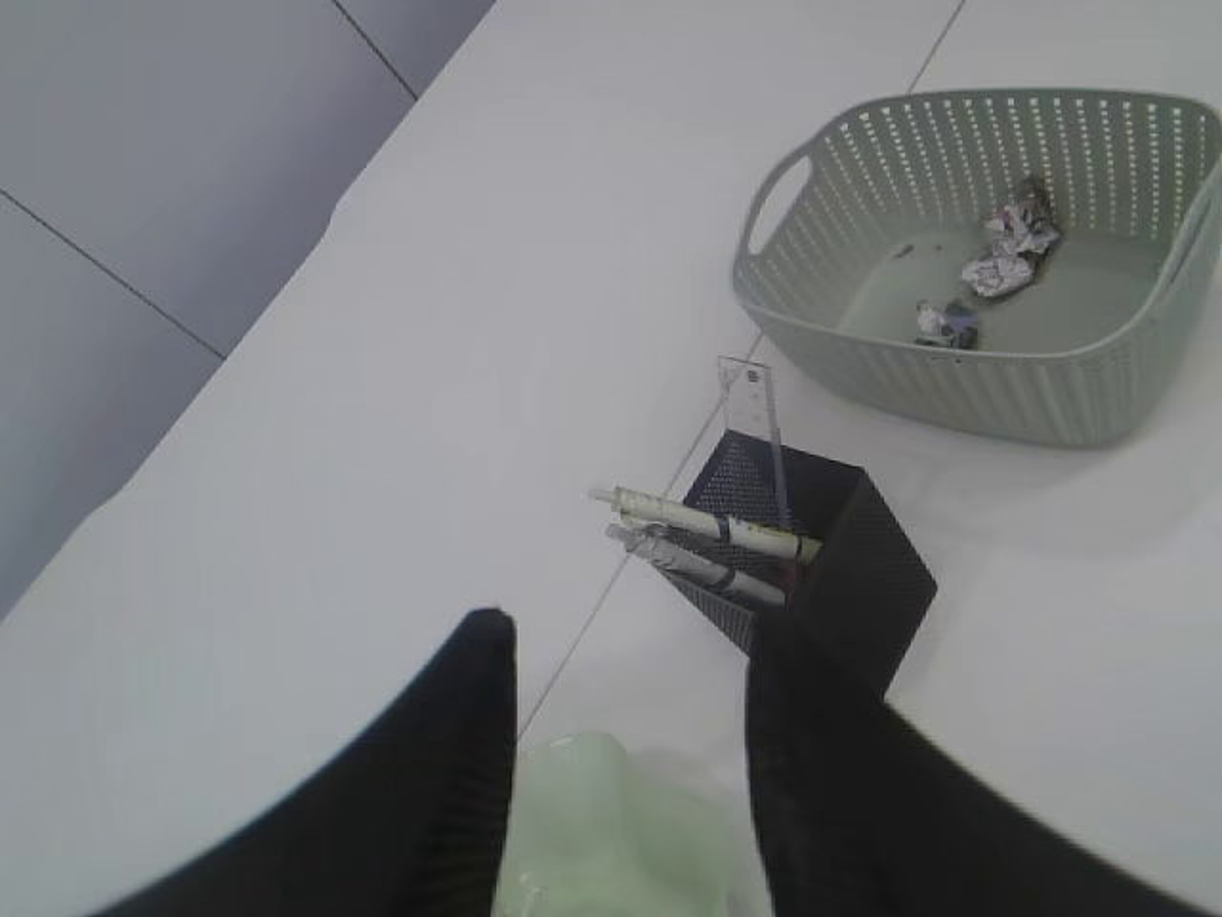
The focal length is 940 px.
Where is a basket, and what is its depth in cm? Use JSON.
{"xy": [875, 237], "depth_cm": 56.8}
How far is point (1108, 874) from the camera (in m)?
0.066
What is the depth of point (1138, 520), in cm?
41.3
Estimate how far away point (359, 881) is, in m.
0.065
